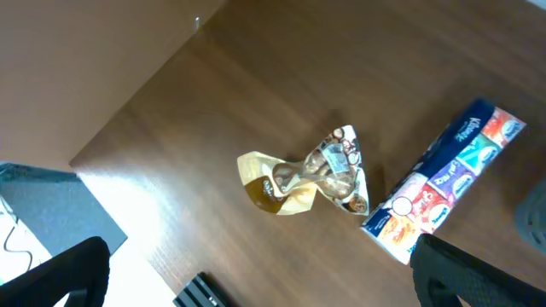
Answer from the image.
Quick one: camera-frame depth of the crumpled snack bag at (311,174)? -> 44.2 centimeters
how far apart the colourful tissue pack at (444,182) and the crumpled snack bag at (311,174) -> 19.0 centimeters
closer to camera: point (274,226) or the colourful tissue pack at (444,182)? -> the colourful tissue pack at (444,182)
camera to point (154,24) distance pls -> 50.6 centimeters
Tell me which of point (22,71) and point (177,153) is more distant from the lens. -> point (177,153)
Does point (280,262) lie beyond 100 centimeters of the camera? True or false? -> false
